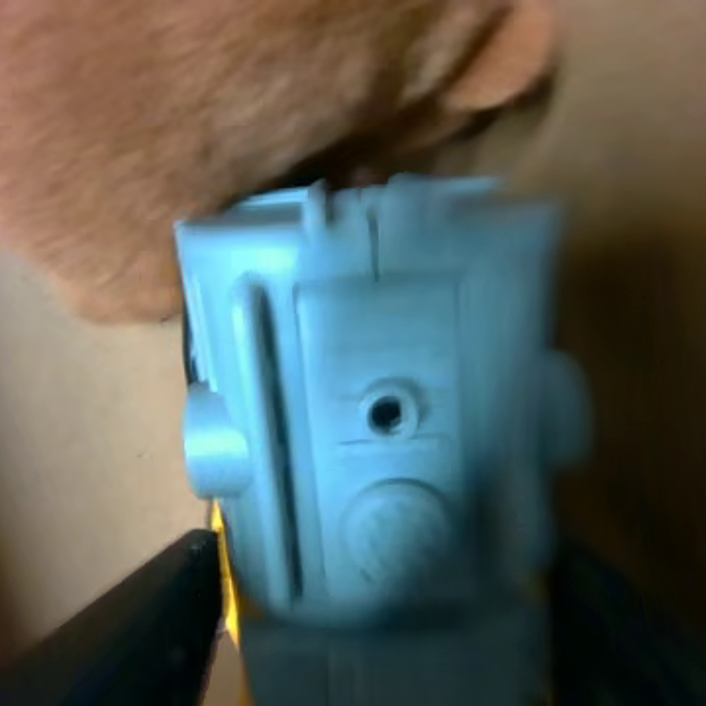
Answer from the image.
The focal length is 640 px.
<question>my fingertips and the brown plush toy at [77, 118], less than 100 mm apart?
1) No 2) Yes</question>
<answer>2</answer>
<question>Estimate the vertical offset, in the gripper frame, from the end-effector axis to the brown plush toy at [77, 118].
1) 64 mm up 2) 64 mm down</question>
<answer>1</answer>
